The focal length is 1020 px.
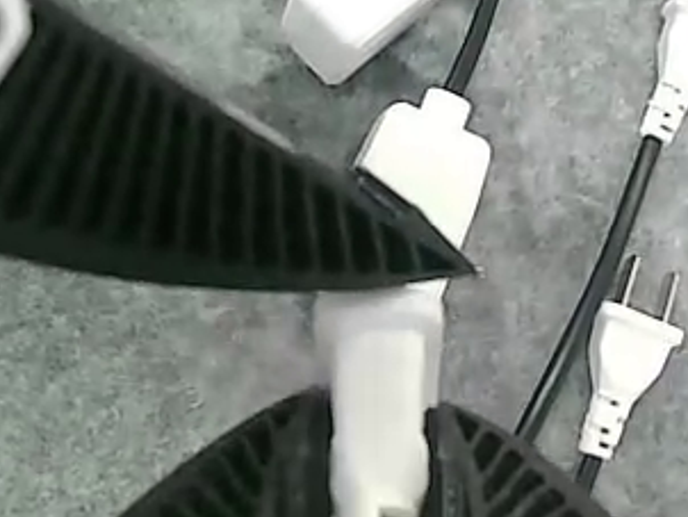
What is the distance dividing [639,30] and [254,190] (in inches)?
8.30

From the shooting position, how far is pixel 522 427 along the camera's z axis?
25.7 cm

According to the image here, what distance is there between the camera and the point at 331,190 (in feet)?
0.329

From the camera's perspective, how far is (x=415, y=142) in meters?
0.239

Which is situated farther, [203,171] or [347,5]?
[347,5]

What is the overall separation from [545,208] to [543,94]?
0.101ft

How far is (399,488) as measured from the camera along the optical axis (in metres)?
0.106

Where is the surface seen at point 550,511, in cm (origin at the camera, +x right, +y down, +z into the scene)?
(2.1, 2.5, 10.1)

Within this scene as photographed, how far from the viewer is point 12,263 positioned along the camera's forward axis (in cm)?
24.1

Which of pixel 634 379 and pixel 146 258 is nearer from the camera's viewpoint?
pixel 146 258

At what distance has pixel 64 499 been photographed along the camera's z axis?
0.781 ft

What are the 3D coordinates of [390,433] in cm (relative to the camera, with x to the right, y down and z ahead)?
(0.5, 1.8, 10.8)

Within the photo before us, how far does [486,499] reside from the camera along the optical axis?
0.105m

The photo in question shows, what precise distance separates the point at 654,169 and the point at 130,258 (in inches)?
8.34

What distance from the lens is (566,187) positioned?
26.8cm

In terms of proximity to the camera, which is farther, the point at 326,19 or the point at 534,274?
the point at 534,274

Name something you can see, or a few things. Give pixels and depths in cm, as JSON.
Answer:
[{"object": "white plug", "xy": [379, 356], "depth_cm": 11.1}, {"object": "corded socket", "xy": [429, 162], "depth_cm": 23.9}]

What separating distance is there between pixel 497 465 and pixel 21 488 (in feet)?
0.517
